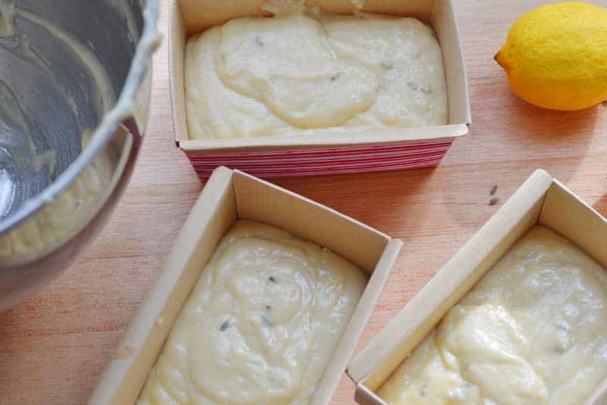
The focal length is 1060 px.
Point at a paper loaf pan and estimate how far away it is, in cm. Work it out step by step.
Pixel: (202, 245)
Endpoints: (89, 402), (357, 222)
Size in the image = √((357 - 89)² + (402 - 222)²) = 323 px
Real size ≈ 15.8 cm
Distance from the camera = focal length · real size / size in the image = 1060 · 15.8 / 323 = 51.9 cm
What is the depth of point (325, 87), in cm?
57.1
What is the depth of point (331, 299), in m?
0.530
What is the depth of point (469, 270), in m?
0.512
